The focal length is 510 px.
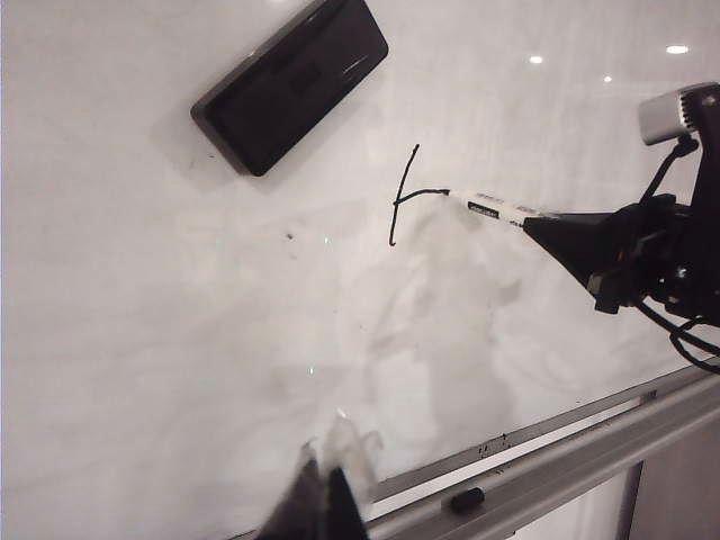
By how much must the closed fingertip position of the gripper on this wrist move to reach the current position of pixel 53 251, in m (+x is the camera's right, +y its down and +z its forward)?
(-0.157, -0.048, 0.175)

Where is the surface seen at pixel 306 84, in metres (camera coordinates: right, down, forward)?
(-0.037, -0.110, 0.301)

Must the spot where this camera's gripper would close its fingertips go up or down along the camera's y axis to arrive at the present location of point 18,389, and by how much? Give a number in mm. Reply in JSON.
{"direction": "down", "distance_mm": 26}

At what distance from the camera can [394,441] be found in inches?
18.06

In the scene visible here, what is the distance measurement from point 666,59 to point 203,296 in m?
0.550

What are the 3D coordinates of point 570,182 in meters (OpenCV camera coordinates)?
(0.202, -0.089, 0.514)

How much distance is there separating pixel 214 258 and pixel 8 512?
0.602 feet

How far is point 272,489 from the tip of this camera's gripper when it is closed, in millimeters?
331

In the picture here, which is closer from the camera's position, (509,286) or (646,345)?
(509,286)

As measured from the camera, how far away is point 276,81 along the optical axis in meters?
0.290

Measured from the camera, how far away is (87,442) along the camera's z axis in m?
0.304

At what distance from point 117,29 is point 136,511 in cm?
28.8

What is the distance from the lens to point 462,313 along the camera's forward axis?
0.470m

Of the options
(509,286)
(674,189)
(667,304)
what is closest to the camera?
(667,304)

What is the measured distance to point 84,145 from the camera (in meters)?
0.266

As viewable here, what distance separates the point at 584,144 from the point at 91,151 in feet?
1.438

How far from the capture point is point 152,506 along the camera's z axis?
0.338m

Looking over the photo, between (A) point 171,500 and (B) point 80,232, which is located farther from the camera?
(A) point 171,500

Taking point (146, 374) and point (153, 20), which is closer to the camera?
point (153, 20)

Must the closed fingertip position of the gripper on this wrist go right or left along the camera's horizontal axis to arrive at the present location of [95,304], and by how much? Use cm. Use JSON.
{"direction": "left", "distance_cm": 14.5}

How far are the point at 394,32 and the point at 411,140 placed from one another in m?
0.075

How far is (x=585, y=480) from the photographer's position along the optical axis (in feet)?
1.822

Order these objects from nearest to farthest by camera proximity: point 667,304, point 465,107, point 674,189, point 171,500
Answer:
1. point 667,304
2. point 171,500
3. point 465,107
4. point 674,189

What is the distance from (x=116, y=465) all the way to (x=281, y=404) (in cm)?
11.2

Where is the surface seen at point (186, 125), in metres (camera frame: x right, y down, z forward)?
(-0.105, -0.083, 0.293)

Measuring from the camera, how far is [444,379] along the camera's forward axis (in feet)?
1.570

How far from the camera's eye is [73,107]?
259 mm
